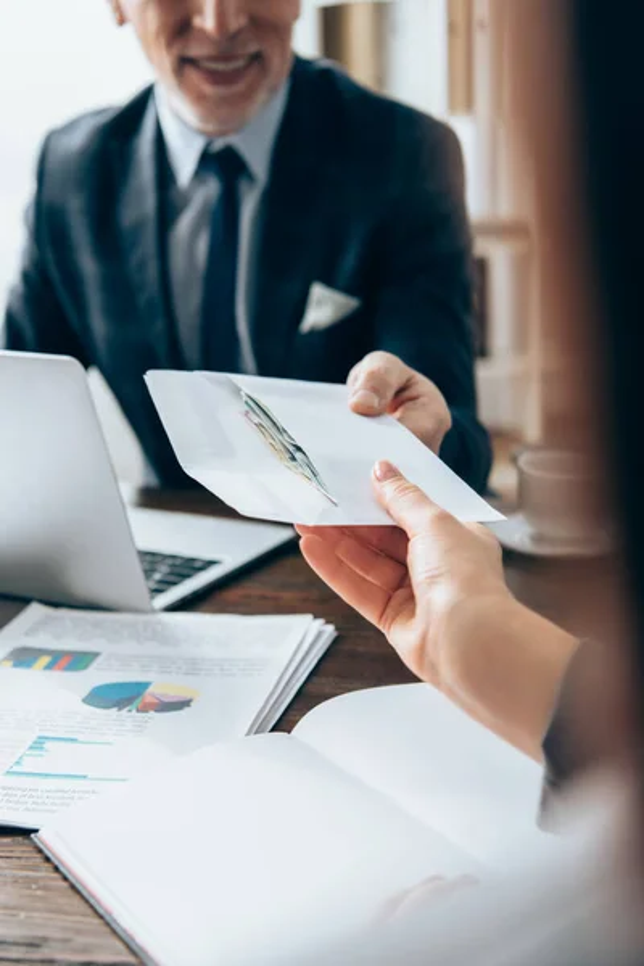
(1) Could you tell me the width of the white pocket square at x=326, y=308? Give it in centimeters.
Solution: Roughly 6.4 centimeters
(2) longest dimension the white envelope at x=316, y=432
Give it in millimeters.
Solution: Roughly 246 millimeters
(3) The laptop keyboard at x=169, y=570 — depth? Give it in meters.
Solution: Roughly 1.316 meters
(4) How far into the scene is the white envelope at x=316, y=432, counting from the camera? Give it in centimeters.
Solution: Roughly 116.4 centimeters
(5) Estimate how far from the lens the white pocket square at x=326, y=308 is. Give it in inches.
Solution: Roughly 69.7 inches
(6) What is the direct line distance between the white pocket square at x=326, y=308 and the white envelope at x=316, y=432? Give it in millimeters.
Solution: Roughly 626 millimeters
